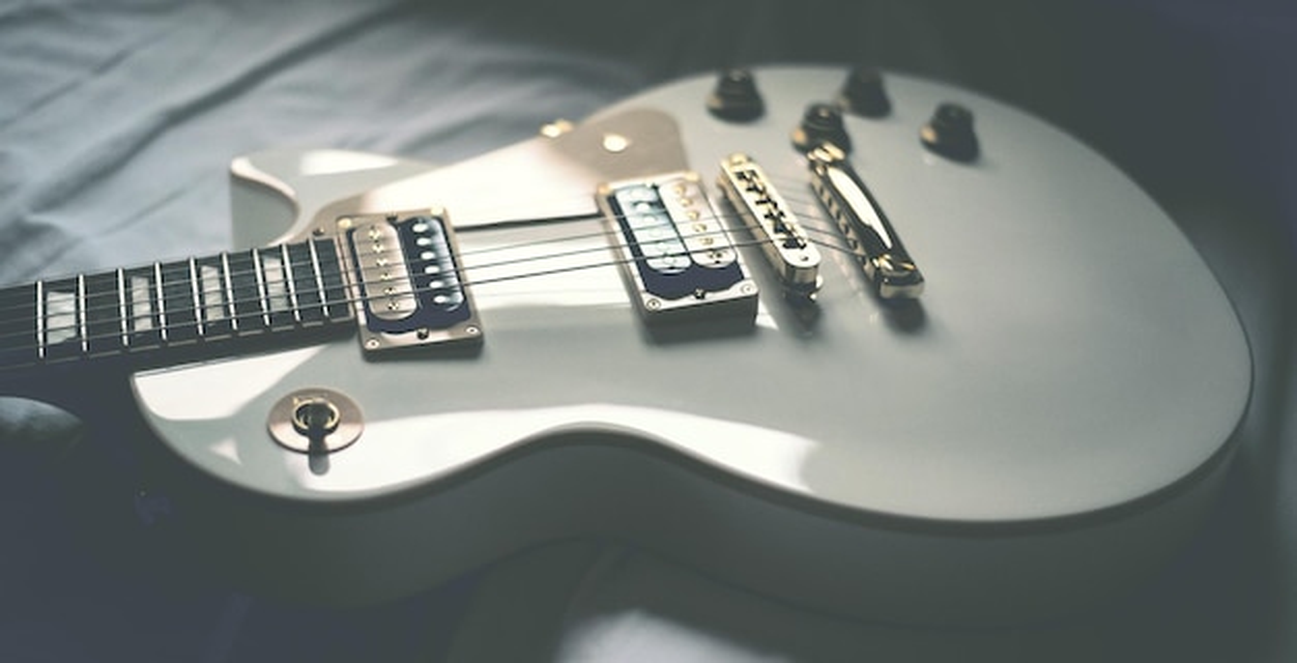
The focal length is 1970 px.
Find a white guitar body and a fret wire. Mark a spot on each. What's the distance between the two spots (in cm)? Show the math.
White guitar body: at (755, 417), depth ≈ 77.3 cm
Fret wire: at (81, 313), depth ≈ 76.1 cm
Offset across the image ≈ 26.4 cm
Depth offset = 77.3 - 76.1 = 1.2 cm
Total distance = √(offset across the image² + depth offset²) = √(26.4² + 1.2²) = 26.4 cm
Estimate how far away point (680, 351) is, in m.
0.799
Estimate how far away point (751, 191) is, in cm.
87.1
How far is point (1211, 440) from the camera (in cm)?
77.7
